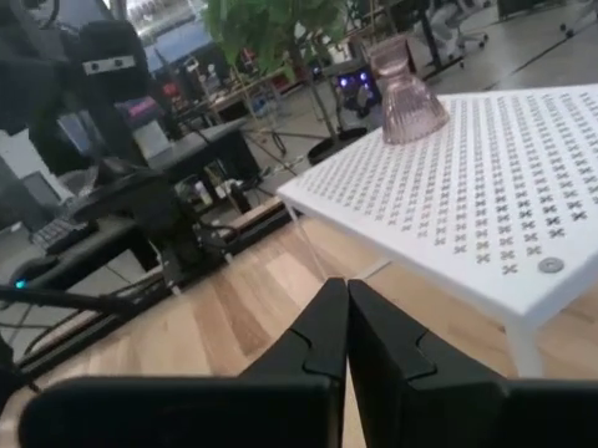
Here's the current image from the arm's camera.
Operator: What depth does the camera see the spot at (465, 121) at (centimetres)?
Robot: 37.5 cm
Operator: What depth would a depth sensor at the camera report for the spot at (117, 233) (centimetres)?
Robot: 107.5 cm
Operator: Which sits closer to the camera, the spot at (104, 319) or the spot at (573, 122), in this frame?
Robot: the spot at (573, 122)
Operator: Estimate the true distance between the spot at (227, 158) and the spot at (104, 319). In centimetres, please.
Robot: 65.1 cm
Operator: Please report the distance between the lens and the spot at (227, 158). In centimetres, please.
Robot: 124.5 cm
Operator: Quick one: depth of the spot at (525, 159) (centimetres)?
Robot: 26.6 cm
